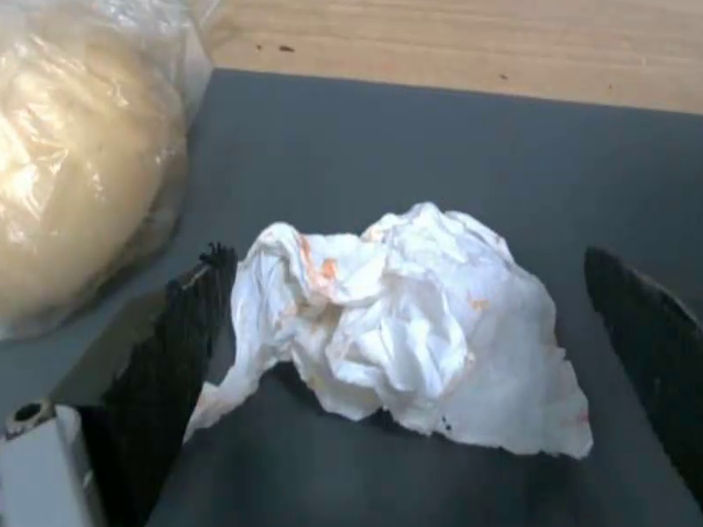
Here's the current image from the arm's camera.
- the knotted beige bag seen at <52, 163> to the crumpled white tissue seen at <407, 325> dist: 3.8in
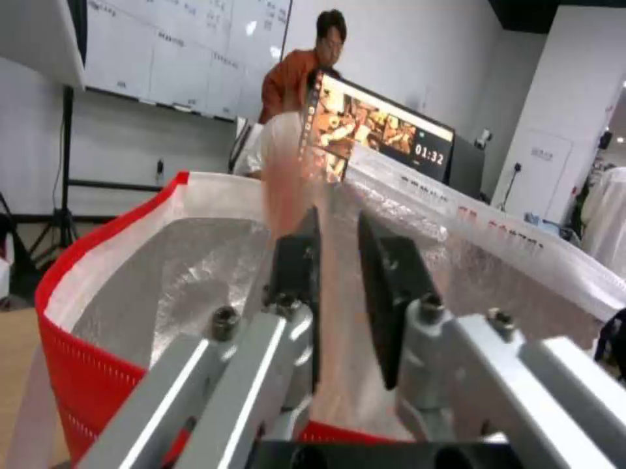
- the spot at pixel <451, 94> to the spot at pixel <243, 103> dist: 146.8in
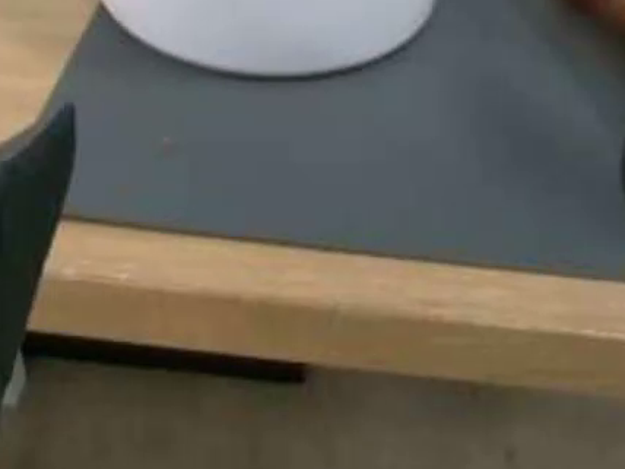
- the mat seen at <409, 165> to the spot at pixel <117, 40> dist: 6.1in
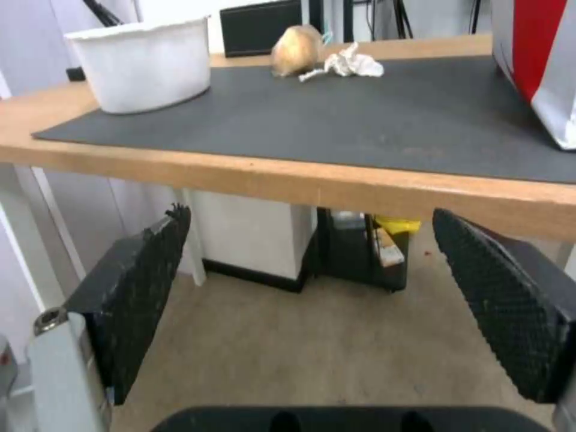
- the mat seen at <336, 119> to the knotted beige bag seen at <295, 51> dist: 9.4in
